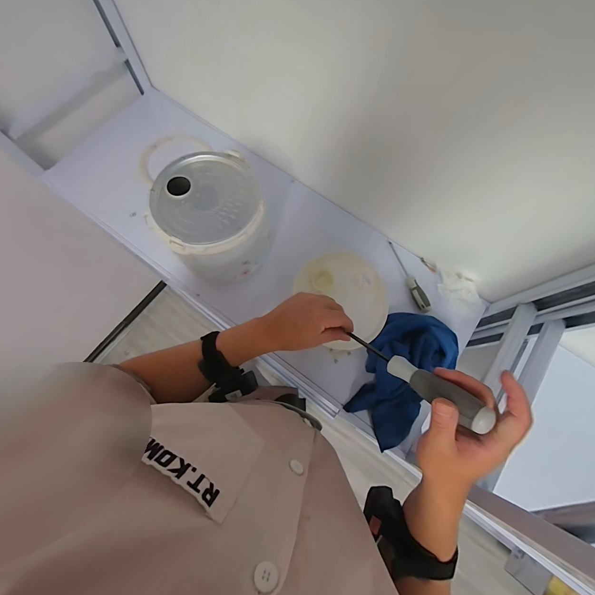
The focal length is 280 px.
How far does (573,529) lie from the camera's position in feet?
0.86

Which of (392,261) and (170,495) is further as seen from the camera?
(392,261)

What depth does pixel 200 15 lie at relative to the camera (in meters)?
0.68

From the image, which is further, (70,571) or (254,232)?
(254,232)

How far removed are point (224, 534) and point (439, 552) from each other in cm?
26.4

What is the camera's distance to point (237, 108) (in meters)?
0.78

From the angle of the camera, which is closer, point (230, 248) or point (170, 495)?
point (170, 495)

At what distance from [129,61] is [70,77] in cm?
15.1

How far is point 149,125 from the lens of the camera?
0.85 m

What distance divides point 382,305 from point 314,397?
0.95m

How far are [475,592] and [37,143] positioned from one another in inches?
99.10

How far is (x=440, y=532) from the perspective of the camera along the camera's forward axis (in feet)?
0.99

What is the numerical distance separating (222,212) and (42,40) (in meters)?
0.60

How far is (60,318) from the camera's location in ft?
4.23

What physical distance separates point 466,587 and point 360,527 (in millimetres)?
1859

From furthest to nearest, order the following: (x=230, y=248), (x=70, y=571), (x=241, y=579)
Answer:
1. (x=230, y=248)
2. (x=241, y=579)
3. (x=70, y=571)

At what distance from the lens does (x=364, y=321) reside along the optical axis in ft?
2.00

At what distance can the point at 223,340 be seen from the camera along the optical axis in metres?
0.40

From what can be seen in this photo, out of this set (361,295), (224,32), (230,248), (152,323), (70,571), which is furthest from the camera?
(152,323)

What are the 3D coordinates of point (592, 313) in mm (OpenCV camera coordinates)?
(528, 28, 498)

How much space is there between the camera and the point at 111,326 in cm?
154.0

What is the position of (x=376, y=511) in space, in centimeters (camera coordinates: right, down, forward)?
(10.0, 27.0, 35.1)

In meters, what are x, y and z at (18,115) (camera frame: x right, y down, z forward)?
(-0.641, -0.420, 0.639)
